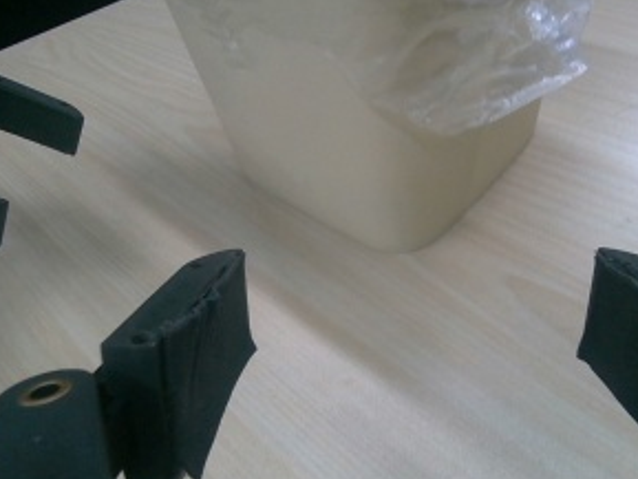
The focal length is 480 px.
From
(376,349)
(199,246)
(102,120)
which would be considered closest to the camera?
(376,349)

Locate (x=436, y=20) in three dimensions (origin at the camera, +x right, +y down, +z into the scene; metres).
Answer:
(0.037, -0.070, 0.149)

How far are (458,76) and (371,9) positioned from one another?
0.039 metres

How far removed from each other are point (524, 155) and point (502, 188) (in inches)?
1.26

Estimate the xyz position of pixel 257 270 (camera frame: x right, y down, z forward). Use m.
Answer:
(-0.030, 0.015, 0.243)

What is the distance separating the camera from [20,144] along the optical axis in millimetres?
364

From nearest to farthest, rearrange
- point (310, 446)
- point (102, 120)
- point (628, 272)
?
point (628, 272)
point (310, 446)
point (102, 120)

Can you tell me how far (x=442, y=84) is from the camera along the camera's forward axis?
0.528 feet

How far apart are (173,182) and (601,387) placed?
254mm

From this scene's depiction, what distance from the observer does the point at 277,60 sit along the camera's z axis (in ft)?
0.624

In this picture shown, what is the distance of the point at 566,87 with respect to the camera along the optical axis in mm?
303

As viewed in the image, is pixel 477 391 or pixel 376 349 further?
pixel 376 349

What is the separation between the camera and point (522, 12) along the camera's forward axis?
0.168 meters

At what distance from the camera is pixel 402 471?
0.166 meters

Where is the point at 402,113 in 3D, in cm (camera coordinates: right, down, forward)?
(2.9, -4.4, 16.5)

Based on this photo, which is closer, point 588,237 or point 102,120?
point 588,237

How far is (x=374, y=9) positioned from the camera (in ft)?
0.470

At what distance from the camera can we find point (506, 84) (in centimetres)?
16.7

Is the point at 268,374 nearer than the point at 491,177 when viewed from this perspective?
Yes

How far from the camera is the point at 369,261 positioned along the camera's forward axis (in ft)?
0.765

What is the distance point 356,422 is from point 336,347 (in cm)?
3.4

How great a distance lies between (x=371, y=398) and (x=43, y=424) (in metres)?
0.145

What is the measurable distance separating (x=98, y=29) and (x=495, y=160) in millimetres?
428
